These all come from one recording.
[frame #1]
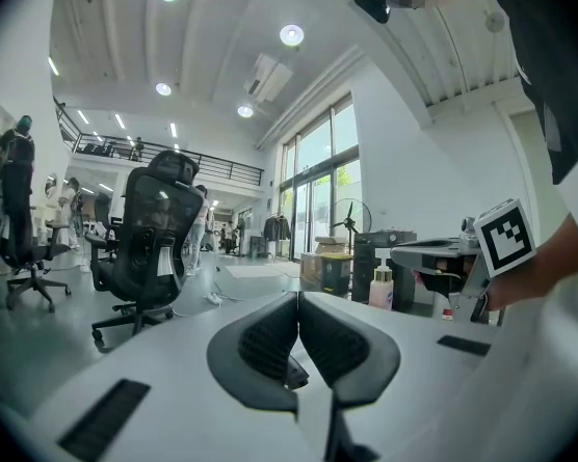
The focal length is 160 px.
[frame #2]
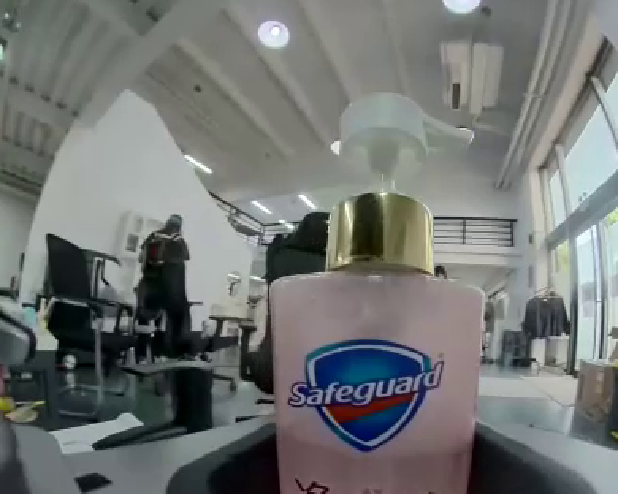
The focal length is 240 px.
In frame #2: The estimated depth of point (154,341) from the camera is 1.79 m.
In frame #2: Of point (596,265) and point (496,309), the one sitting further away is point (496,309).
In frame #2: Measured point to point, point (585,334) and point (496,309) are 2.95 m apart.
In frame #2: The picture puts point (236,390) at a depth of 1.99 m.
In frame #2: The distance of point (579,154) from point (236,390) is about 6.25 m.
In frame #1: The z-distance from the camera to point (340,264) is 2.19 m.
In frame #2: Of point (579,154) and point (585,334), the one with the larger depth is point (579,154).
